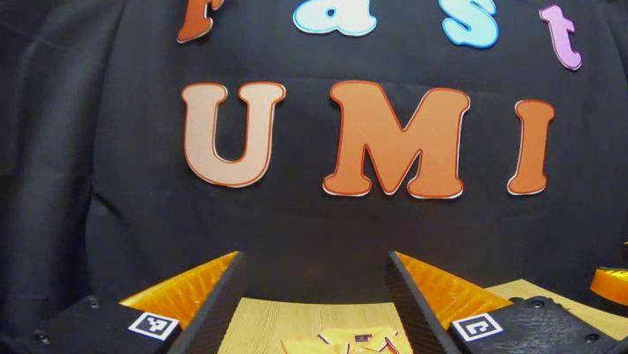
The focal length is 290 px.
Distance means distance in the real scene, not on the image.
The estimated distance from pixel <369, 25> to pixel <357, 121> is 29.8 centimetres.
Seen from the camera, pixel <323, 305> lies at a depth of 75.6 centimetres.
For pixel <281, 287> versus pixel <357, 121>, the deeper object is pixel <281, 287>.
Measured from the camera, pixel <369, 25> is 61.8 centimetres away.
